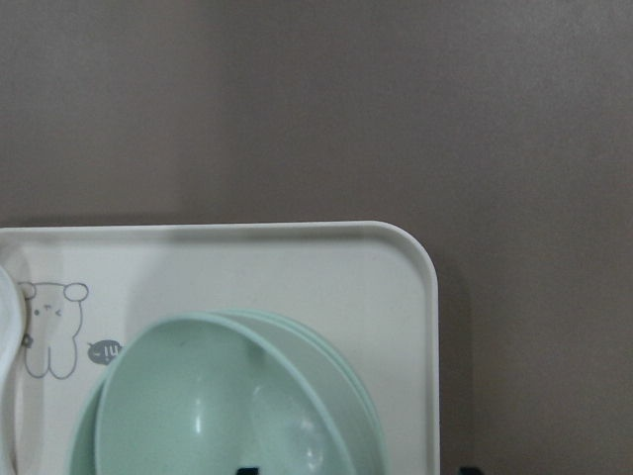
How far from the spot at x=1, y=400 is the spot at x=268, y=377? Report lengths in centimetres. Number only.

19.4

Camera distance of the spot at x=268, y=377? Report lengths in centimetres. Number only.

21.5

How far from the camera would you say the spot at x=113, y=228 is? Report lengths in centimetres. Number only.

28.3

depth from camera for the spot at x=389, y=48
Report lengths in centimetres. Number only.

25.0

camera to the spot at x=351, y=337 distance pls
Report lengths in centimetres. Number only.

24.8

